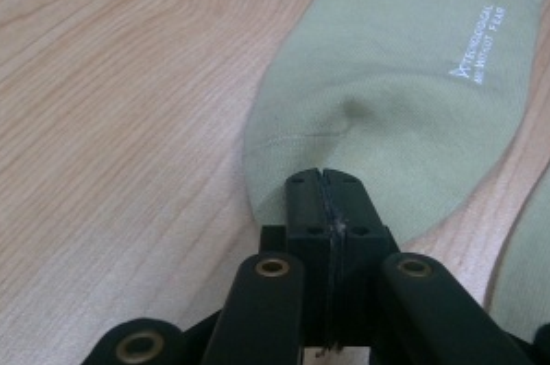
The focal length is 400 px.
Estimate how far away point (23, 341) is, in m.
0.10
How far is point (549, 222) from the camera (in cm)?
11.2
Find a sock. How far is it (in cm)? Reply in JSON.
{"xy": [392, 94], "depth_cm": 10.9}
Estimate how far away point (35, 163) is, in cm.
12.0
